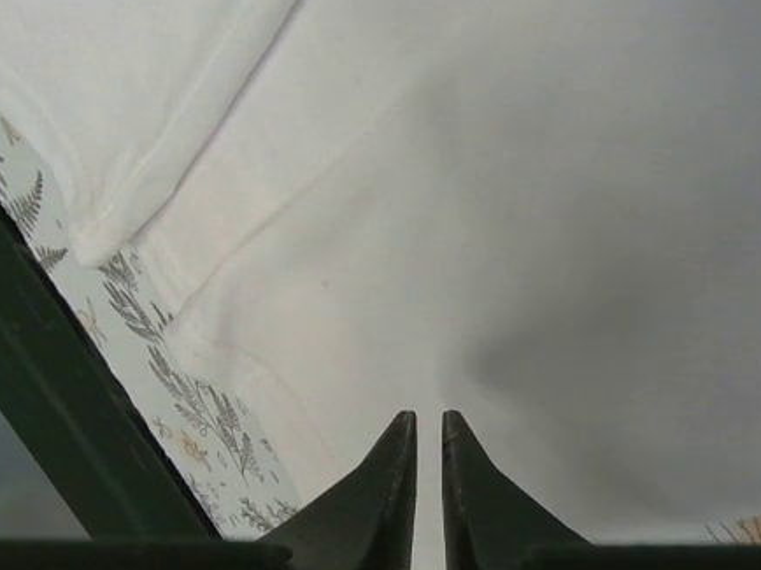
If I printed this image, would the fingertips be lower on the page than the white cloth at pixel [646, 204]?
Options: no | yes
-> yes
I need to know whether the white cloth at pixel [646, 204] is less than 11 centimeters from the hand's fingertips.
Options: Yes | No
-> Yes
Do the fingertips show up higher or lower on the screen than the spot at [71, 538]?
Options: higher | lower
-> higher
